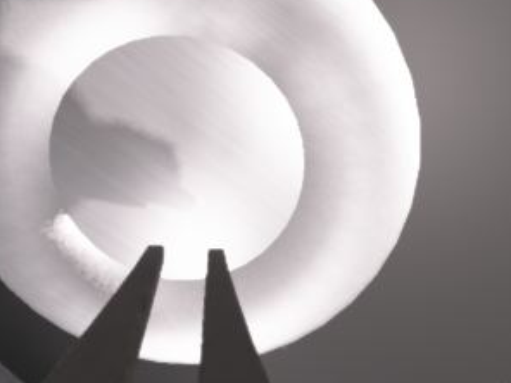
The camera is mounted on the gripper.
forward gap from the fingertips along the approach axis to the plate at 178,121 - 4 centimetres
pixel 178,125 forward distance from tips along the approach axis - 4 centimetres
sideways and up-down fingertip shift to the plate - left by 1 centimetre, then up by 4 centimetres
